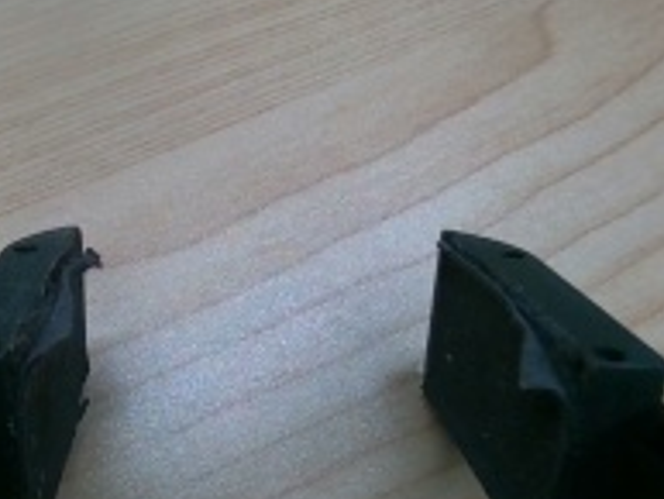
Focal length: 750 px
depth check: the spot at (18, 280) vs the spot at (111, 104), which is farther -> The spot at (111, 104)
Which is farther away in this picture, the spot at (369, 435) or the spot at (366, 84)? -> The spot at (366, 84)
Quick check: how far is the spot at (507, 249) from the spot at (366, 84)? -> About 6.5 cm
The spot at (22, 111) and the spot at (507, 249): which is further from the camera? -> The spot at (22, 111)
